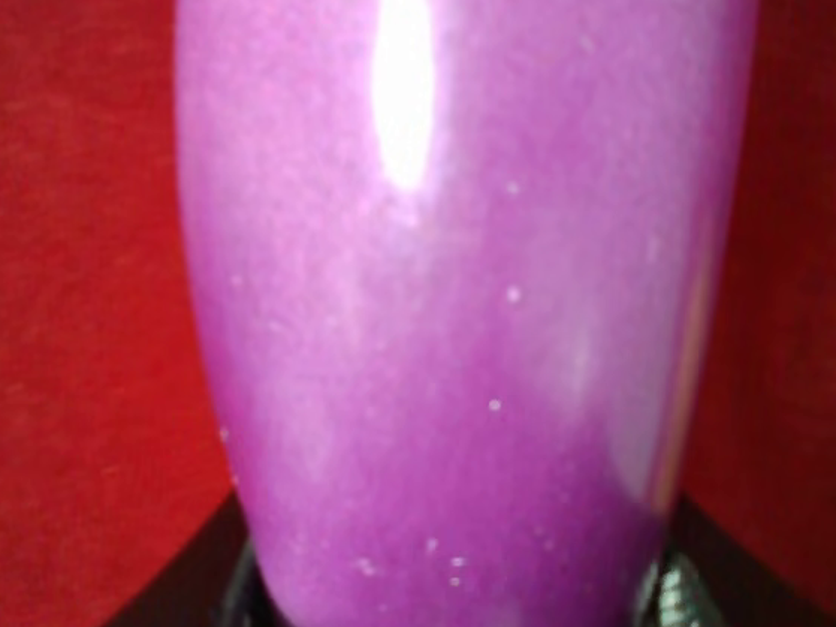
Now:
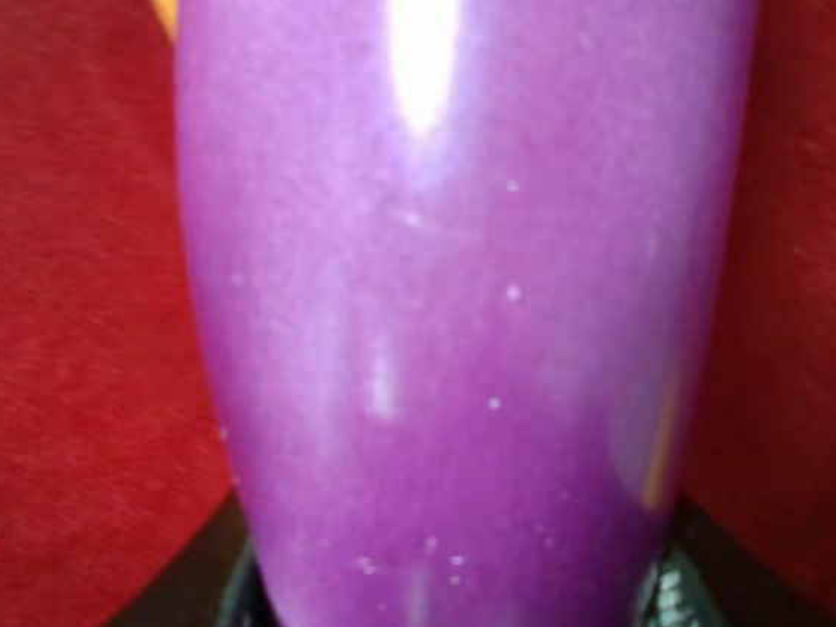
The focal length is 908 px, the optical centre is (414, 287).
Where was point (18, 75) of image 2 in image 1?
out of view
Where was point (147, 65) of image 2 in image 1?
out of view
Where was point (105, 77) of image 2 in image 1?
out of view
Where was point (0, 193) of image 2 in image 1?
out of view
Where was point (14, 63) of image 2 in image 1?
out of view
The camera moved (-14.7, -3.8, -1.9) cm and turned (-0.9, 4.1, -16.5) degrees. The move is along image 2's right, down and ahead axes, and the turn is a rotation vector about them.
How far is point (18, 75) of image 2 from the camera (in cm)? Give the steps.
In image 1: out of view, so can't triangulate
Depth ~ 22.0 cm
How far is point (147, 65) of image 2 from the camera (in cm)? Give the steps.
In image 1: out of view, so can't triangulate
Depth ~ 21.7 cm
